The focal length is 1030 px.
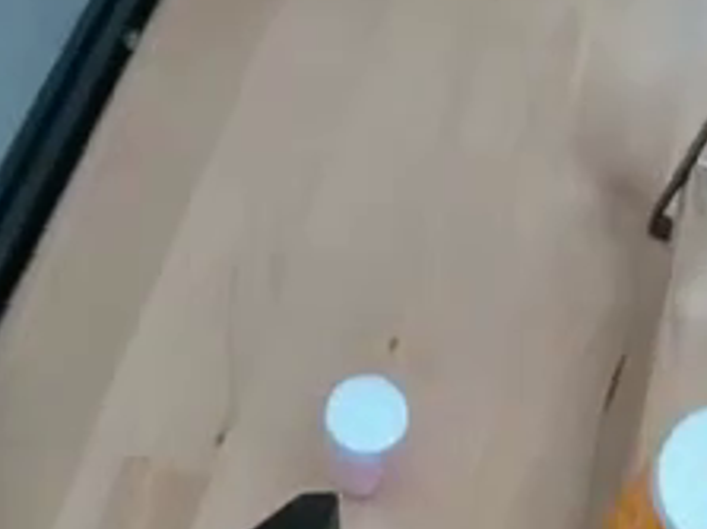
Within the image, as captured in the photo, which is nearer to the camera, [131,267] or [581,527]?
[581,527]

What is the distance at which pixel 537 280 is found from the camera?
42.2cm

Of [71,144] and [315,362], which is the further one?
[71,144]

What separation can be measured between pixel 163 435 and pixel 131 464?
15 millimetres

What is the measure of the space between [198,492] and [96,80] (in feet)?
0.620

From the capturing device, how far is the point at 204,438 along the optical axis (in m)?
0.385

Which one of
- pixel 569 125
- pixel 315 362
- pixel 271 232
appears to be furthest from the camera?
pixel 569 125

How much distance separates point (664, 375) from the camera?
357 mm

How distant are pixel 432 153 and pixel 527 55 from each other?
72 millimetres

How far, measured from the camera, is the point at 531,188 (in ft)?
1.455

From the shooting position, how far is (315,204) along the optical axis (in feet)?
1.430

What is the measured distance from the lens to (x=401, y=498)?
376mm

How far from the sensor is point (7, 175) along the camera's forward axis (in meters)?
0.433

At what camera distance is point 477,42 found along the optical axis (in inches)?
18.90

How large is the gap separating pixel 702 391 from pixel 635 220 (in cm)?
10.5

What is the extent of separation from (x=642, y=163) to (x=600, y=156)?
1.9 cm

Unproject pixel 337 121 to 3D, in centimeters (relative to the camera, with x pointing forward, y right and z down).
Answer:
(45.6, -0.6, -6.1)

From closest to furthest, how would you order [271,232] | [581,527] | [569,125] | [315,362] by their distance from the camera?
[581,527] < [315,362] < [271,232] < [569,125]

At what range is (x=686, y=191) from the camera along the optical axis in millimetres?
393

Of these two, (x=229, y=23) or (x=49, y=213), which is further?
(x=229, y=23)

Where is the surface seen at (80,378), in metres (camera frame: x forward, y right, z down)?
(0.396, -0.102, 0.044)

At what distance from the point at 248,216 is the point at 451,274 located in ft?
0.283

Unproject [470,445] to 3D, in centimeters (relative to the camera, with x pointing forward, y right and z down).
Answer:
(38.7, 4.5, 6.9)
